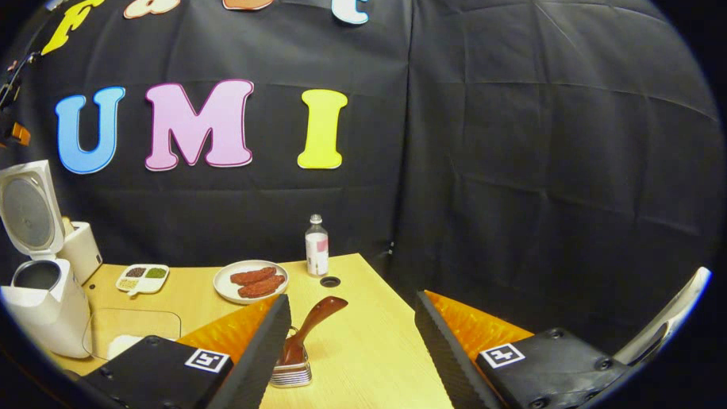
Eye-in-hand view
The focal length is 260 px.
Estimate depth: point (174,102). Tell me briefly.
Approximately 0.560 m.
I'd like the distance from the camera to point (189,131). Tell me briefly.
Close to 0.619 m.
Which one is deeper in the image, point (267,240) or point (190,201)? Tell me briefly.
The farther one is point (267,240).
